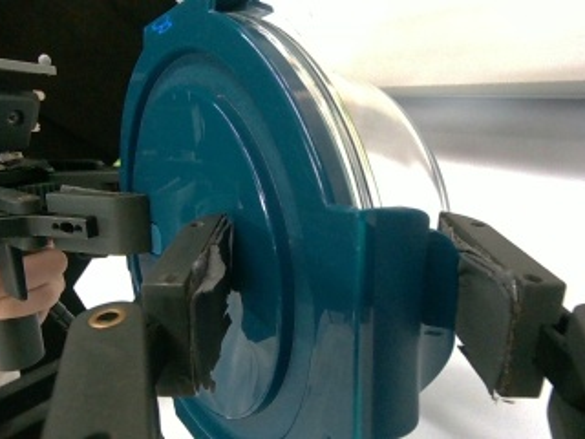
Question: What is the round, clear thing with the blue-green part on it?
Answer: It looks like a clear food storage container with a snap-on lid.

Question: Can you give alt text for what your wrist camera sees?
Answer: Black gripper fingers with worn pads are around the edge of a teal-lidded clear container, with another gripper and a hand at the left.

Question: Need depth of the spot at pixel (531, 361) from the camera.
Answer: roughly 0.069 meters

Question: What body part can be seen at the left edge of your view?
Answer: A person's hand

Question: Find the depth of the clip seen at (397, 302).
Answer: roughly 0.073 meters

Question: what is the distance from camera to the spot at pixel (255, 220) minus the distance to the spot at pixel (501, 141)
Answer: roughly -0.131 meters

